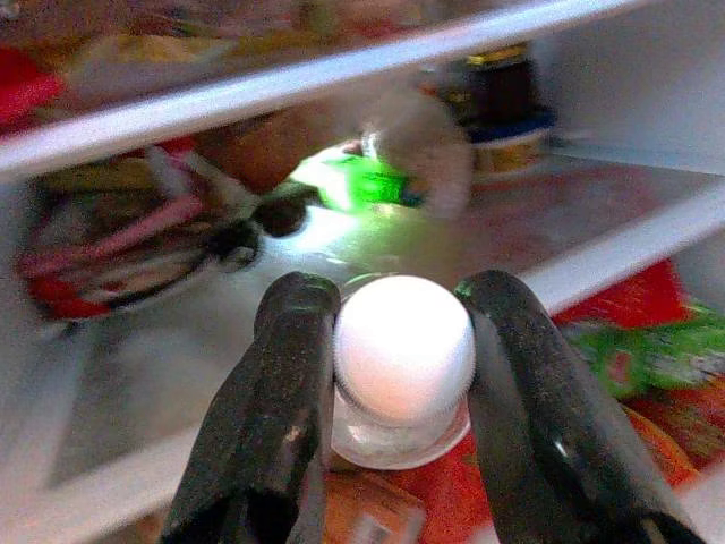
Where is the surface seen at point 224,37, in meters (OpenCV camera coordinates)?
(-0.045, -0.074, 0.145)

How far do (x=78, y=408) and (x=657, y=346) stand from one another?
40.8 centimetres

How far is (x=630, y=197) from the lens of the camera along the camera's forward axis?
363 mm

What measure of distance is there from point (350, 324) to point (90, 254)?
14.18 inches

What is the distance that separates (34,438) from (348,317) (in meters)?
0.27

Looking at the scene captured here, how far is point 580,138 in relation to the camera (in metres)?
0.49

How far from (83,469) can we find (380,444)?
202 mm

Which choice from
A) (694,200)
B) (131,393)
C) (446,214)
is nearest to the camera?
(131,393)

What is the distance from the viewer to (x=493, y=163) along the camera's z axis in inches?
19.34

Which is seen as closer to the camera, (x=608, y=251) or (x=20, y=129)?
(x=20, y=129)

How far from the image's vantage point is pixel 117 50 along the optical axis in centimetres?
13.2

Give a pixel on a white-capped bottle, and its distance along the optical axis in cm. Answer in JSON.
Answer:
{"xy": [404, 355], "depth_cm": 8.1}

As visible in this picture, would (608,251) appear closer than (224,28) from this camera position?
No

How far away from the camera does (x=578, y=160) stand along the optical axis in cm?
47.1

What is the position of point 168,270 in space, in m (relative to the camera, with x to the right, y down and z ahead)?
(-0.169, 0.001, 0.388)

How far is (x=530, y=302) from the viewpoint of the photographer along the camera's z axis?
83 millimetres

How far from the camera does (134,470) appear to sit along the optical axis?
8.30 inches

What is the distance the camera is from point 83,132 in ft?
0.46
